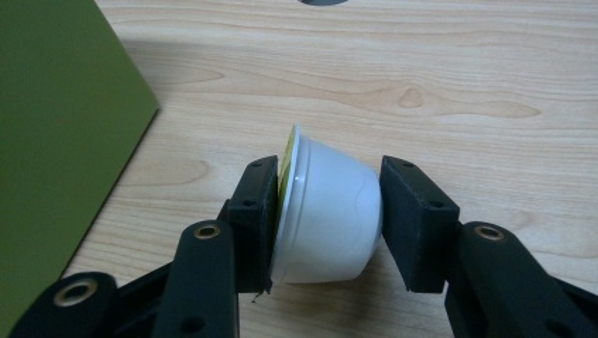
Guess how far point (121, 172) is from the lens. Approximately 14.6 cm.
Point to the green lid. (57, 141)
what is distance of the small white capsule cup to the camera That's 7.8 cm.
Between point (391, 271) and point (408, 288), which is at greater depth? Point (391, 271) sits farther back.
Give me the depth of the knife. I can't find the knife in this picture.
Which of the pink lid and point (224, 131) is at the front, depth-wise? I'd need a view that shows the pink lid, and this one doesn't.
